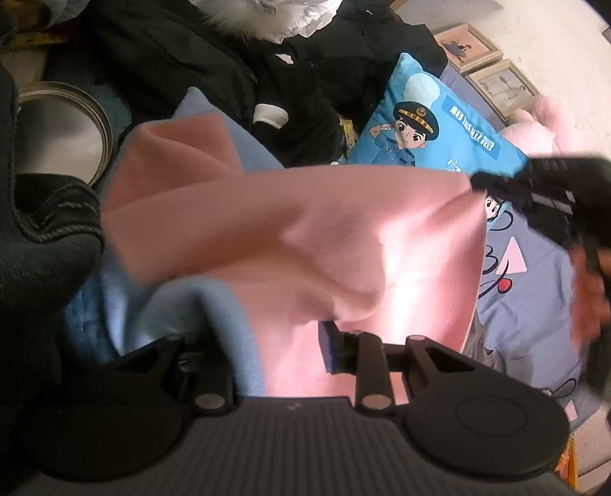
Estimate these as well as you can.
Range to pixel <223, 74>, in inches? Looks like 11.4 inches.
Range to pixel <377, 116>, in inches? Looks like 20.7 inches.
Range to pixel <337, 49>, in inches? Looks like 17.1 inches.
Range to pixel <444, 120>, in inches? Looks like 18.7 inches.
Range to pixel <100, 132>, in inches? Looks like 8.7 inches.
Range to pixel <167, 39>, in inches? Looks like 9.4 inches.
